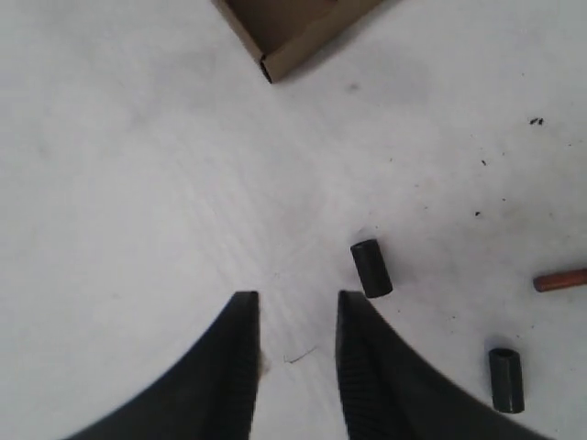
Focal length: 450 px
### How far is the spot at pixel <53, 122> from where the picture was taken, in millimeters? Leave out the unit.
301

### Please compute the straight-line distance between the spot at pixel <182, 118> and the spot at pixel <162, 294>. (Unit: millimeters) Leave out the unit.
118

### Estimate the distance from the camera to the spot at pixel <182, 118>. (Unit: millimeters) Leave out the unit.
297

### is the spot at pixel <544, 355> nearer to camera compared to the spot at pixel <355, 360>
no

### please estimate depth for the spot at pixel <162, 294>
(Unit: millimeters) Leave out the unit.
303

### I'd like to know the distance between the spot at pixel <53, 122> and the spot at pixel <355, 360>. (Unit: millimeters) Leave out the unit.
282

